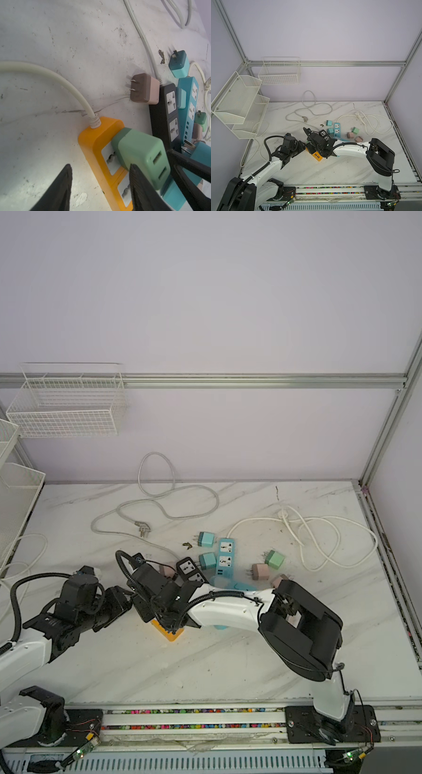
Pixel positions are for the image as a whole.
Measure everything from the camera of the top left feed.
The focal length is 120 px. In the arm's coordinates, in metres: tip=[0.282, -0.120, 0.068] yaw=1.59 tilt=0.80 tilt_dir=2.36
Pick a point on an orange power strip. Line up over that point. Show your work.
Orange power strip: at (95, 135)
Going straight down, the gripper lands at: (74, 153)
Error right in the image ~ 0.012 m
Error up in the image ~ 0.022 m
Image right, in the arm's axes = (cos(yaw), sin(yaw)) = (cos(1.59), sin(1.59)) = (-0.019, 1.000)
Image up, in the arm's axes = (-sin(yaw), cos(yaw)) = (-1.000, -0.019)
Move = error right * image right + error up * image up = 0.012 * (-0.019, 1.000) + 0.022 * (-1.000, -0.019) = (-0.022, 0.012) m
Goal = tip + move = (0.282, -0.120) + (-0.022, 0.012) = (0.260, -0.108) m
Length of the move = sqrt((-0.022)**2 + 0.012**2) = 0.025 m
Lined up already (within 0.02 m)? 0.025 >= 0.02, so no
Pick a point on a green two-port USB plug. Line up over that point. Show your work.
Green two-port USB plug: at (137, 151)
Going straight down, the gripper lands at: (74, 153)
Error right in the image ~ 0.026 m
Error up in the image ~ 0.013 m
Image right, in the arm's axes = (cos(yaw), sin(yaw)) = (cos(1.59), sin(1.59)) = (-0.019, 1.000)
Image up, in the arm's axes = (-sin(yaw), cos(yaw)) = (-1.000, -0.019)
Move = error right * image right + error up * image up = 0.026 * (-0.019, 1.000) + 0.013 * (-1.000, -0.019) = (-0.013, 0.026) m
Goal = tip + move = (0.282, -0.120) + (-0.013, 0.026) = (0.269, -0.094) m
Length of the move = sqrt((-0.013)**2 + 0.026**2) = 0.029 m
Lined up already (within 0.02 m)? 0.029 >= 0.02, so no
